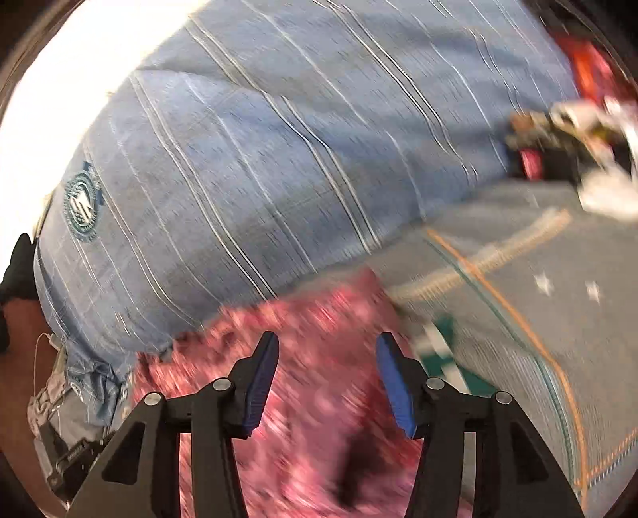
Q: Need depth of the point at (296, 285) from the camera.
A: Close to 31.4 centimetres.
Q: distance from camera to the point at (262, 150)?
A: Maybe 25.3 centimetres.
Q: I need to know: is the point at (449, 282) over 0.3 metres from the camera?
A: no
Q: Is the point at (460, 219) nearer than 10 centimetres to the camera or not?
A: no
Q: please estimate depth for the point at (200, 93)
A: About 22.6 centimetres from the camera.
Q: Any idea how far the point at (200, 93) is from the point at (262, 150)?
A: About 12.7 centimetres apart.
